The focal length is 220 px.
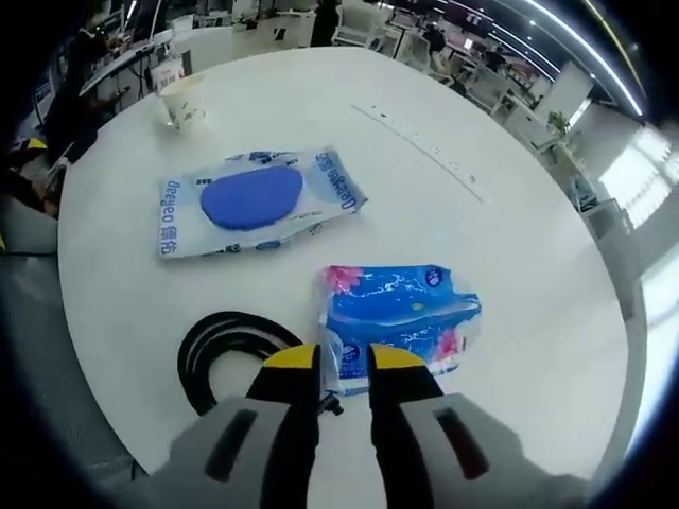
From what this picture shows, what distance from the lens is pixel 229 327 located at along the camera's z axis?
0.501 feet

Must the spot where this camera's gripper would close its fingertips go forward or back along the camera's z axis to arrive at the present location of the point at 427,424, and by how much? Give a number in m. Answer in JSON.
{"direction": "back", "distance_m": 0.080}

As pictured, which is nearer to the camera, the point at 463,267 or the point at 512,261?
the point at 463,267

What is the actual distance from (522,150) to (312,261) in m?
0.840

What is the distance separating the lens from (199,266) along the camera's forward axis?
0.173 meters

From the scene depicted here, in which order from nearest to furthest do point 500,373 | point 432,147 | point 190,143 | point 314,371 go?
1. point 314,371
2. point 500,373
3. point 190,143
4. point 432,147

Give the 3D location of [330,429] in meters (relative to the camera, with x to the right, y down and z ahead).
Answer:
(-0.010, 0.142, 0.134)

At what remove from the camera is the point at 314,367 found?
88mm

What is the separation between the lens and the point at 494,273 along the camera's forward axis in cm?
24.3

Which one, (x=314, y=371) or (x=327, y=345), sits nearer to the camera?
(x=314, y=371)

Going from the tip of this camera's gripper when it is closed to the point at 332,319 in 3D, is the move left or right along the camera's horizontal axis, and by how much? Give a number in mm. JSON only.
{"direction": "left", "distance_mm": 18}

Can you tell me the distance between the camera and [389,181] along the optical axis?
10.68 inches

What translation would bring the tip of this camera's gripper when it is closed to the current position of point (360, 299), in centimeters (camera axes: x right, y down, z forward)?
(0.2, -1.6, 4.8)

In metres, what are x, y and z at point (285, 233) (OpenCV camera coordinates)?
(-0.050, -0.014, 0.191)

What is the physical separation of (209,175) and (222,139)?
0.084 meters

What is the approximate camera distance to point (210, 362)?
0.136m

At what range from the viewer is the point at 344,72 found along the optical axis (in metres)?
0.457

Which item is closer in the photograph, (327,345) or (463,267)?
(327,345)

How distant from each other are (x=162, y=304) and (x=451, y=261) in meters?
0.299

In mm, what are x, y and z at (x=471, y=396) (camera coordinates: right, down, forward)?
(131, 149, 164)

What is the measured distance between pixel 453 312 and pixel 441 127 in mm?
419

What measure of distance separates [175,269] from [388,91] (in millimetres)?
557

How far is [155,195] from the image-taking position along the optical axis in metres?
0.192

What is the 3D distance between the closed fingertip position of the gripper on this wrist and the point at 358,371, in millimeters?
44

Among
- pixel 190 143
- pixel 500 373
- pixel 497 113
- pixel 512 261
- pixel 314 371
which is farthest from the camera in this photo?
pixel 497 113

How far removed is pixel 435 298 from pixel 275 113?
34.3cm

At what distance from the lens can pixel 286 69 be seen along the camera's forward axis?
1.361ft
